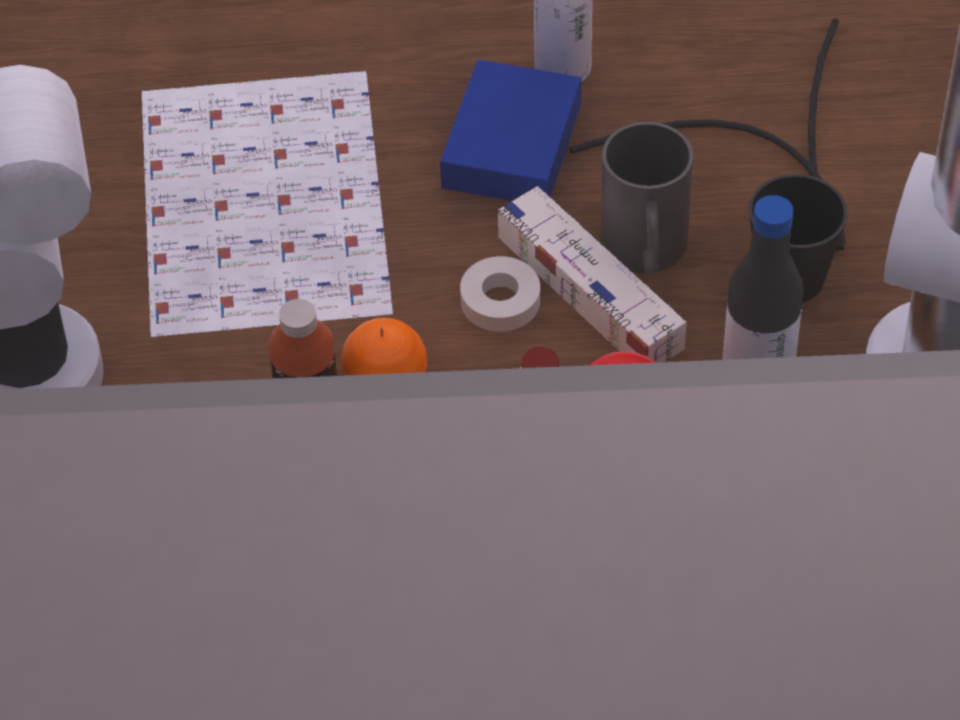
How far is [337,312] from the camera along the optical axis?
232.3 cm

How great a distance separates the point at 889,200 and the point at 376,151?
1.530 ft

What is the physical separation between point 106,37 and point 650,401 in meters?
1.065

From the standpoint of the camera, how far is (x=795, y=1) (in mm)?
2552

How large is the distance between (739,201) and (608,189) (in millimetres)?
162

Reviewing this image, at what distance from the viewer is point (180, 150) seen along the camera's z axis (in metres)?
2.447

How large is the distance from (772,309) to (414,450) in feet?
1.791

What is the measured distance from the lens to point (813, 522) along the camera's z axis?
174.6 cm

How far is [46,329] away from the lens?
2.196 meters

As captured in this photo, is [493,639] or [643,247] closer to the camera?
[493,639]

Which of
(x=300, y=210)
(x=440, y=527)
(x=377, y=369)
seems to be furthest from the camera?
(x=300, y=210)

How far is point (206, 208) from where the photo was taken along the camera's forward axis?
240.1cm

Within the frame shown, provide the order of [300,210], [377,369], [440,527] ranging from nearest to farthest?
[440,527] → [377,369] → [300,210]

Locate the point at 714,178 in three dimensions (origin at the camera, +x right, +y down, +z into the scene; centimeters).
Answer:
(21.2, -16.4, 241.2)

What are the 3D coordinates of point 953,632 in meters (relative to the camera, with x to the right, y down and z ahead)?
(0.329, 0.189, 1.858)

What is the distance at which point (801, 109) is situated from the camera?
2.463 metres

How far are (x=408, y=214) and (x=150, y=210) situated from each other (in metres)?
0.232

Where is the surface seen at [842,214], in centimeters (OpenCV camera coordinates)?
(30.8, -12.4, 227.1)

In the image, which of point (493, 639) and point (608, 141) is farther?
point (608, 141)

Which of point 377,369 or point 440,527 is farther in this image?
point 377,369

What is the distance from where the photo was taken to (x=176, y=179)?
2424mm

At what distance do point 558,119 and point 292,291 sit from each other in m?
0.292

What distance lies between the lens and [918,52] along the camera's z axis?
2.506 metres
